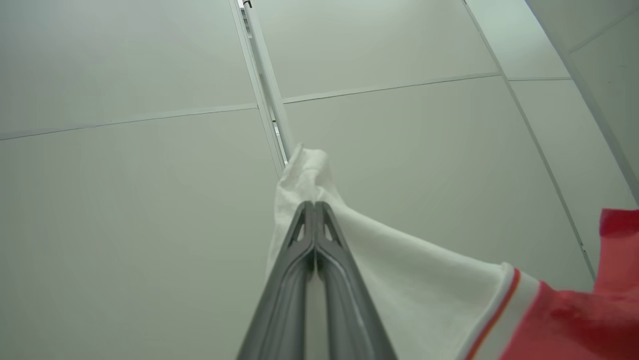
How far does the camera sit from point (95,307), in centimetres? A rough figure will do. Maybe 51 centimetres.
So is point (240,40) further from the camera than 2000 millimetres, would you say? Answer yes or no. No.
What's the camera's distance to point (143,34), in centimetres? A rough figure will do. Approximately 68 centimetres.
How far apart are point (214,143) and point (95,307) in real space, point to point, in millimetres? Best guess: 465 millimetres.
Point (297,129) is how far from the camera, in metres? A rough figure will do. I'd say 0.76 metres.
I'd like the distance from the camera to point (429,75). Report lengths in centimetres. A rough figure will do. About 95 centimetres.
